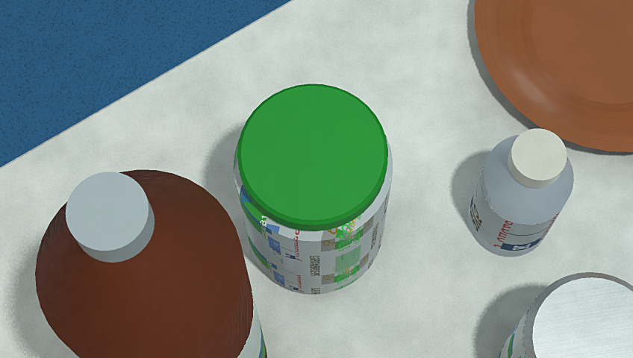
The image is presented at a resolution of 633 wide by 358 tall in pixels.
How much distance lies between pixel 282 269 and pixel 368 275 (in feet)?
0.233

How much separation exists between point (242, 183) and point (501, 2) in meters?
0.255

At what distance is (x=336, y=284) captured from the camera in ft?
2.355

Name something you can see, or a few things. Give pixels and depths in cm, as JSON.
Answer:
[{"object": "jar", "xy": [313, 186], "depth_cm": 61.1}]

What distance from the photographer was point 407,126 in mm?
774

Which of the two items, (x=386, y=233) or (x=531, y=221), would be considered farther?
(x=386, y=233)

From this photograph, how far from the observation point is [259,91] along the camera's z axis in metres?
0.783

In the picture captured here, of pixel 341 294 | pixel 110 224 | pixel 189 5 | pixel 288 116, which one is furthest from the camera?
pixel 189 5

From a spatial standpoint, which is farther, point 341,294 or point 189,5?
point 189,5

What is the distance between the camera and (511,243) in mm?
716

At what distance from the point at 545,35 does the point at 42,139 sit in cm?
92.8

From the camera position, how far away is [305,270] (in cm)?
67.9

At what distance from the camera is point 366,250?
2.255 ft

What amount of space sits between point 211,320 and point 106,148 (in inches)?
12.07

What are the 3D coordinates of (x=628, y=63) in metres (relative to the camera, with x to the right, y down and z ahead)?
(0.206, -0.076, 0.783)

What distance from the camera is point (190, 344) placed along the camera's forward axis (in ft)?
1.599

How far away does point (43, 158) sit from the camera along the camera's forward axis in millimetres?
768

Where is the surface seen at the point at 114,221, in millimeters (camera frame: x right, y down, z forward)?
(-73, 15, 428)
